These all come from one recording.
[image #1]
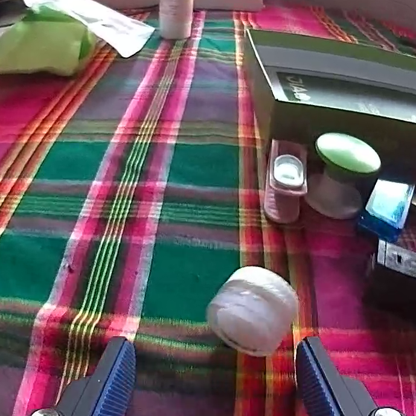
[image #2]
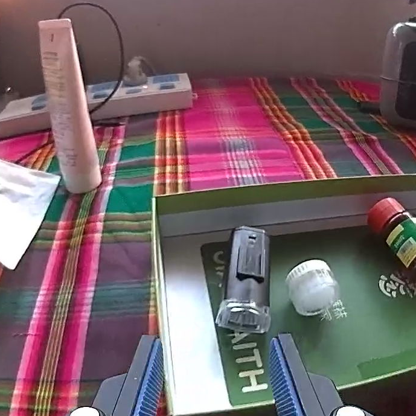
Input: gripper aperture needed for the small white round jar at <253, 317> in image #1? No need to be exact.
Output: 3 cm
